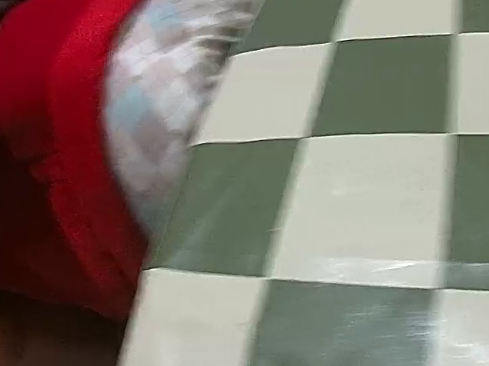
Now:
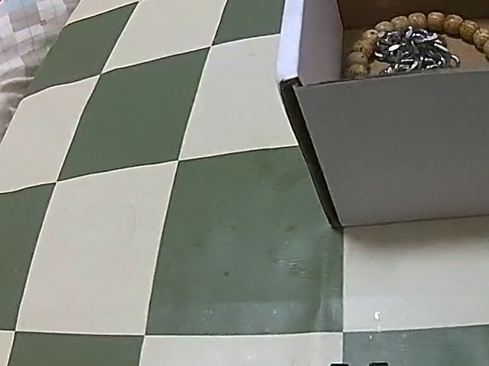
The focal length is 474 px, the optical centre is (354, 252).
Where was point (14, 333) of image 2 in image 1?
[265, 280]
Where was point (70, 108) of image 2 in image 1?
[301, 70]
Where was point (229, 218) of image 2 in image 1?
out of view
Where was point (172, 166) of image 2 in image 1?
[447, 138]
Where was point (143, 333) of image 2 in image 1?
[434, 286]
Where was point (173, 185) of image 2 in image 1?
[454, 156]
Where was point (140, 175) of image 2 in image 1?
[411, 142]
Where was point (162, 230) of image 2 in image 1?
[444, 195]
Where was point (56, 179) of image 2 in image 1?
[301, 135]
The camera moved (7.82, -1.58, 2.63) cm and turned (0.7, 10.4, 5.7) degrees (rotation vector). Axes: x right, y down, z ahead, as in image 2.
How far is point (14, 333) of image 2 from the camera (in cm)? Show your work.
Match in image 1: (265, 280)
Lens distortion: too large to triangulate
Estimated depth ≈ 17.0 cm
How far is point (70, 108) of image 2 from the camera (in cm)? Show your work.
Match in image 1: (301, 70)
Lens distortion: too large to triangulate
Estimated depth ≈ 23.2 cm
